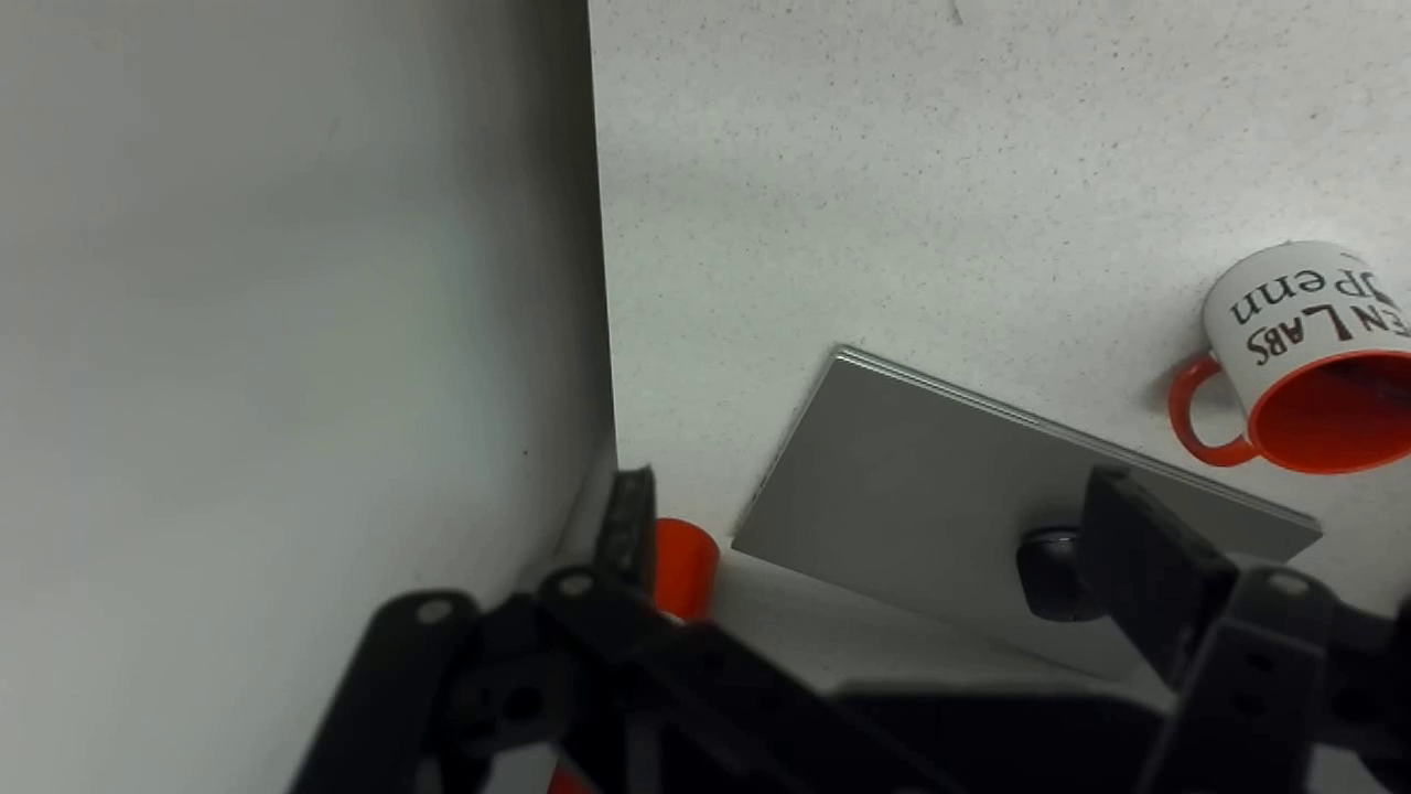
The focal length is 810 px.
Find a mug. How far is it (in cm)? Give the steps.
Location: (1296, 314)
Endpoints: (1290, 243), (1290, 470)
Span in pixels = 470 - 243 = 227 px
True span ≈ 12.4 cm
Distance = focal length · true span / span in pixels = 810 · 12.4 / 227 = 44.2 cm
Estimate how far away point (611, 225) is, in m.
0.529
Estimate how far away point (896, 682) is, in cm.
79.4
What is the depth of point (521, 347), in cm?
61.3
